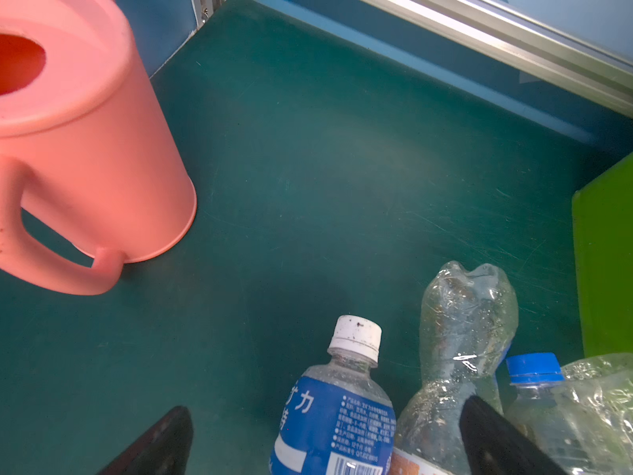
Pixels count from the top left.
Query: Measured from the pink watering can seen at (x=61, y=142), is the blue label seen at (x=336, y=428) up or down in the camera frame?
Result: down
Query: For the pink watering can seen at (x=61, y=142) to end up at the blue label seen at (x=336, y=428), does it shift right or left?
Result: right
